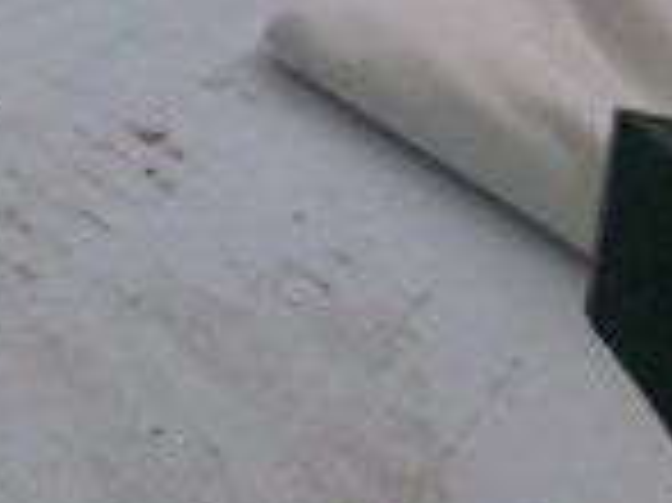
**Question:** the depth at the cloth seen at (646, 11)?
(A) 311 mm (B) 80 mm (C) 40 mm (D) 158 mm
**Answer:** A

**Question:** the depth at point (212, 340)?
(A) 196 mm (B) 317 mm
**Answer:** A

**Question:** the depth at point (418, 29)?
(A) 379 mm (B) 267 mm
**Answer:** B

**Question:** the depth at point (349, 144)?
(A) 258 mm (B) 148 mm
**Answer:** A

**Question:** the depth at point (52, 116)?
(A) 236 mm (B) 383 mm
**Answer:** A

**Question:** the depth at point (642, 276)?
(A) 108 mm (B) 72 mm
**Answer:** A

